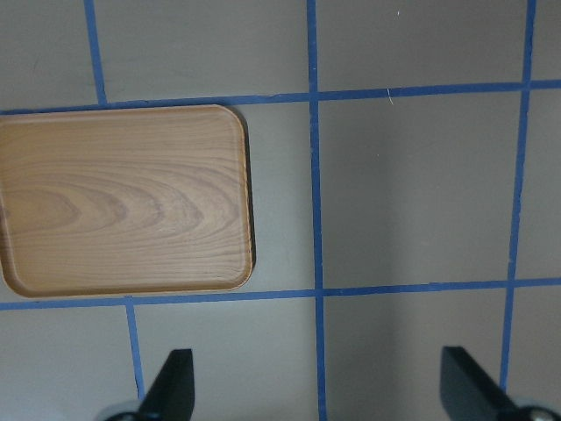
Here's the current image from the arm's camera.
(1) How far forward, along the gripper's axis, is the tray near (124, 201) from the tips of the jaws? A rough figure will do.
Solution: The tray near (124, 201): 33 cm.
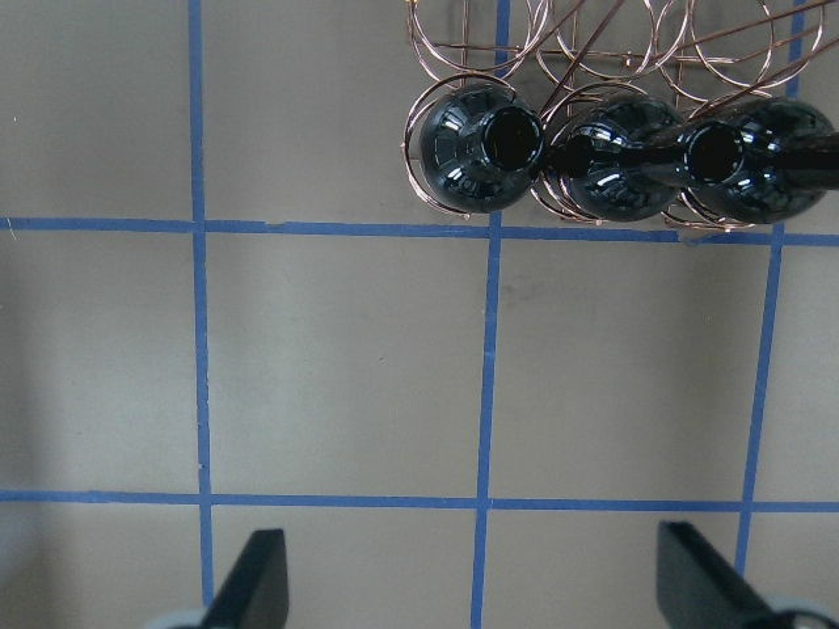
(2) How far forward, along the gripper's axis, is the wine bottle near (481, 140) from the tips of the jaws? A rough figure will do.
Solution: The wine bottle near (481, 140): 10 cm.
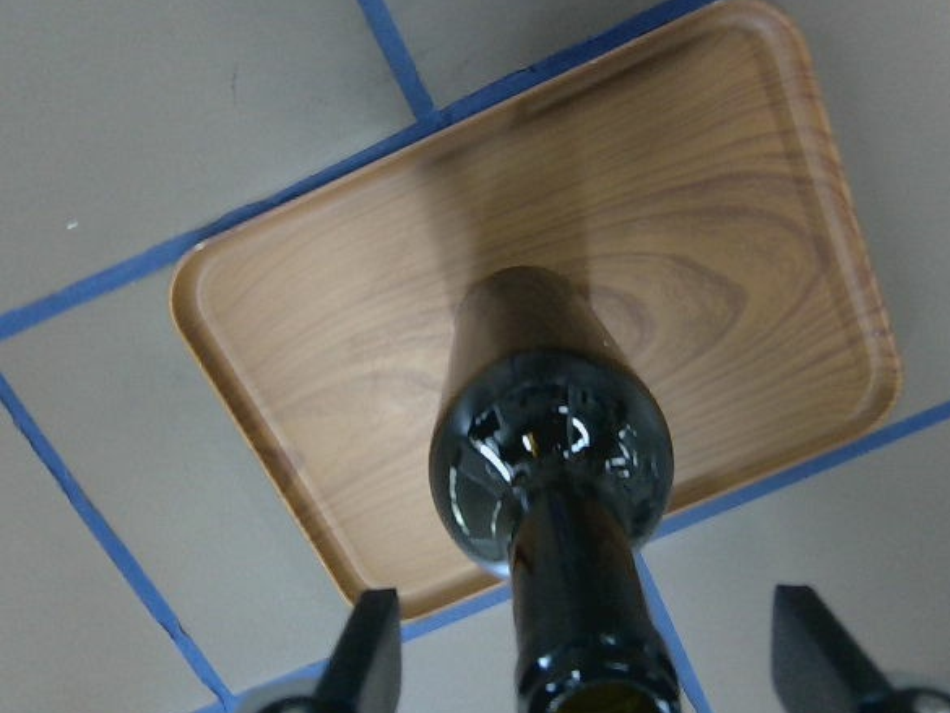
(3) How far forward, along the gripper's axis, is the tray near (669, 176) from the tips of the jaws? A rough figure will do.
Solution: The tray near (669, 176): 20 cm.
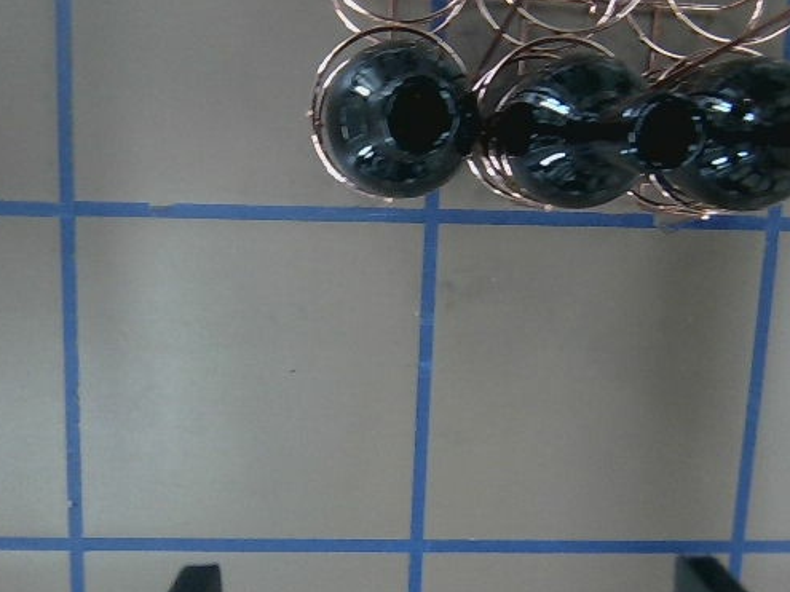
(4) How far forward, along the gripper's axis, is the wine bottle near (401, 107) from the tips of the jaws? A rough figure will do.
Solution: The wine bottle near (401, 107): 9 cm.
